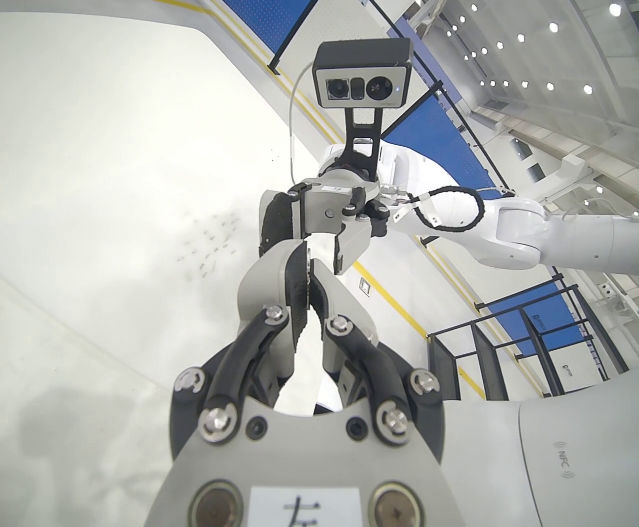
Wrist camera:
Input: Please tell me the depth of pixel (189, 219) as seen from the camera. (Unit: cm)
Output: 27.7 cm from the camera.
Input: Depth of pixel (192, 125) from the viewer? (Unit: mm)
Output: 350 mm, roughly.
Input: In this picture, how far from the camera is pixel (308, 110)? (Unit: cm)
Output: It's roughly 274.0 cm from the lens.
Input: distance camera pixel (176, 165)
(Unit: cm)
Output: Maybe 29.8 cm.
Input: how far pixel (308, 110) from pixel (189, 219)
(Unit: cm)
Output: I'd say 301.3 cm.
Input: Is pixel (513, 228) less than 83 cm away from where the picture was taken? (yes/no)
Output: Yes
